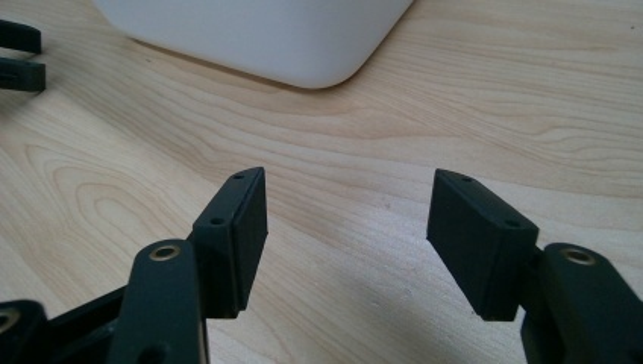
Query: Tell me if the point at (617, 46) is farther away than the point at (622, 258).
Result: Yep.
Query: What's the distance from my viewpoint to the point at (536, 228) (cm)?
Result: 7.3 cm.
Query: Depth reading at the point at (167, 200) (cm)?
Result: 18.5 cm.
